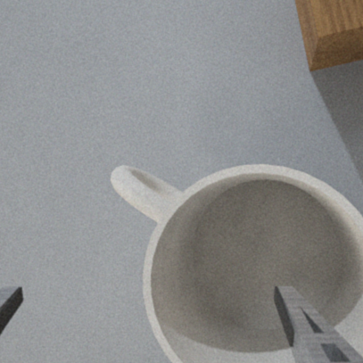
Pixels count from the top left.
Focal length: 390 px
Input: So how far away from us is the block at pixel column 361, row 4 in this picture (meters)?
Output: approximately 0.154 meters
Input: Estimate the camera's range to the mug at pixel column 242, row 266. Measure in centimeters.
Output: approximately 20.6 centimeters
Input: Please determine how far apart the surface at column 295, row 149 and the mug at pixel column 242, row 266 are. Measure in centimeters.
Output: approximately 6.9 centimeters
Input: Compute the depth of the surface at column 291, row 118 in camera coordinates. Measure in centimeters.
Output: approximately 20.6 centimeters
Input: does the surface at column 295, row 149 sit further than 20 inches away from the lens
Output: no
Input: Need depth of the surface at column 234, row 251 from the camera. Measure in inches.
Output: approximately 8.2 inches
